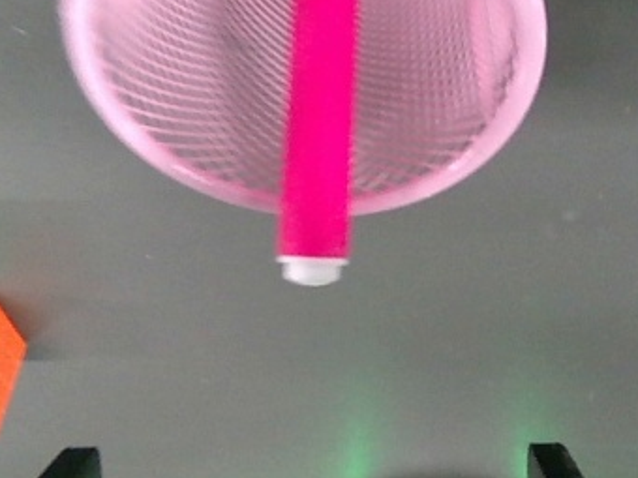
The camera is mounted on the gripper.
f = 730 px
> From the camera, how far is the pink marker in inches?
6.1 in
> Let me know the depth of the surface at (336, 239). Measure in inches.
6.1 in
